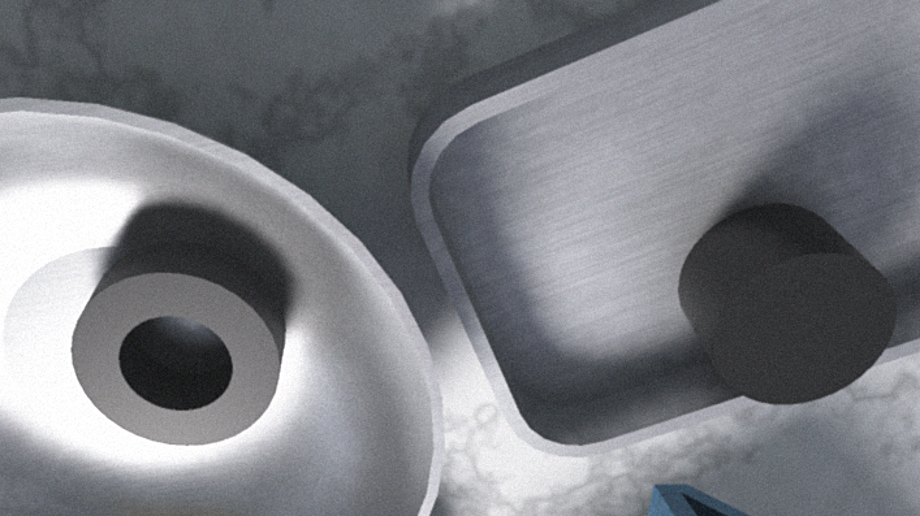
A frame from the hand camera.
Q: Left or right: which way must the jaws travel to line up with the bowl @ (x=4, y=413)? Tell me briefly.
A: Left.
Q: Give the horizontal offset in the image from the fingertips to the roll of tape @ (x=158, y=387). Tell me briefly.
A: Just about 5.4 centimeters left.
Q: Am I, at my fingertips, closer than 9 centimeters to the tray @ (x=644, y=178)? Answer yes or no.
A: No
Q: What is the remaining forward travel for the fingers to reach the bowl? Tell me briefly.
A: I'd say 15.0 centimeters.
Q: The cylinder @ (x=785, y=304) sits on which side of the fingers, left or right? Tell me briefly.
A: Hmm, right.
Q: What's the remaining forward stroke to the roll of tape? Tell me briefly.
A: 13.8 centimeters in the pointing direction.
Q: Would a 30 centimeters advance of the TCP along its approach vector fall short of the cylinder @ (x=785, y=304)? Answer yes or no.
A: No
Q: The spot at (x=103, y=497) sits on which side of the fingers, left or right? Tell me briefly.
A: Left, that's it.
